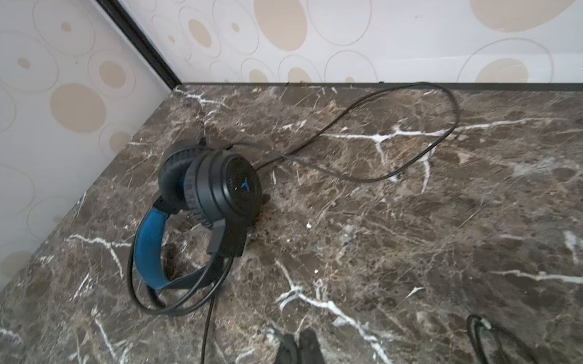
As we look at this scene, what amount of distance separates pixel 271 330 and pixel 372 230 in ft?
0.492

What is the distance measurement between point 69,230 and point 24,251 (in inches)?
6.05

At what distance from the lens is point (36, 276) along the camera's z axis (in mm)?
503

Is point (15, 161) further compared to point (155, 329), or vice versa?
point (15, 161)

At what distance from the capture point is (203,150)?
13.86 inches

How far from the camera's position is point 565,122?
0.887 feet

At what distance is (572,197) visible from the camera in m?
0.230

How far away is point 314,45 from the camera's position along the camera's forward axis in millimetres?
470

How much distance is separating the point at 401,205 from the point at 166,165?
30.1 cm

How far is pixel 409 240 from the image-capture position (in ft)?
0.874

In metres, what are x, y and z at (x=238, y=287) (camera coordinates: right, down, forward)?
(-0.065, 0.123, 0.317)

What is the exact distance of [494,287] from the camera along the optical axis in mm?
216

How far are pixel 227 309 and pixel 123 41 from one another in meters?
0.699

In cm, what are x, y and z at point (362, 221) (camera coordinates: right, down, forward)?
(8.3, 4.4, 29.9)

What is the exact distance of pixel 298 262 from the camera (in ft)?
0.995

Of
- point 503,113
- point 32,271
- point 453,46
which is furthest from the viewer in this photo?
point 32,271

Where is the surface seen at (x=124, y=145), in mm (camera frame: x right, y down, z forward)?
(-450, -90, 722)

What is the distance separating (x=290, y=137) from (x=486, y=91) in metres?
0.272

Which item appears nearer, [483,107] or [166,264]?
[483,107]

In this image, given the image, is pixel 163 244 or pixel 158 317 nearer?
pixel 158 317

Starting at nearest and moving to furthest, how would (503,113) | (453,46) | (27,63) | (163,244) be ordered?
(503,113) → (453,46) → (163,244) → (27,63)

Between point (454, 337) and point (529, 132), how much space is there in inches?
8.81

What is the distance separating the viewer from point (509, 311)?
8.02 inches
